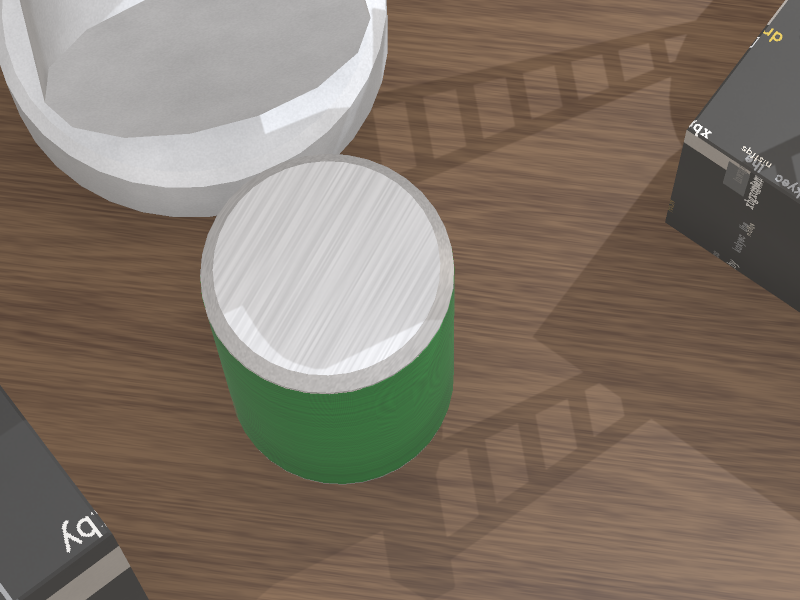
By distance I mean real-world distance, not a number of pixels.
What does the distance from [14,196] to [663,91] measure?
0.23 metres

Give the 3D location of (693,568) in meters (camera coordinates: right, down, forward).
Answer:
(0.095, 0.087, 0.782)

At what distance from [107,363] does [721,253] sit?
20.9 centimetres

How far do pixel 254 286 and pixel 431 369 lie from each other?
6.2 centimetres

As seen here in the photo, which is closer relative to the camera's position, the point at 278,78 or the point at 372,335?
the point at 372,335

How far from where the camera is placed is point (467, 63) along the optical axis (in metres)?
0.84

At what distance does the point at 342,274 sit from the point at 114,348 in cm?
13.7

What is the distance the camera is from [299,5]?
2.351 ft

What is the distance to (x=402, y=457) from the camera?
2.561ft

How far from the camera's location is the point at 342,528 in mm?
789

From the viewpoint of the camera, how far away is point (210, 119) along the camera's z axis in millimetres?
774

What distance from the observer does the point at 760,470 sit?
0.79 meters

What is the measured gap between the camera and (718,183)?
764mm

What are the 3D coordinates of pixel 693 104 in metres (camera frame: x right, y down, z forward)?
(0.101, -0.067, 0.836)

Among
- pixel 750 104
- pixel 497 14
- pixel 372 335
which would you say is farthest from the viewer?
pixel 497 14

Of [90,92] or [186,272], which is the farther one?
[186,272]

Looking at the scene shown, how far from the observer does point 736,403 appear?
80.0 centimetres
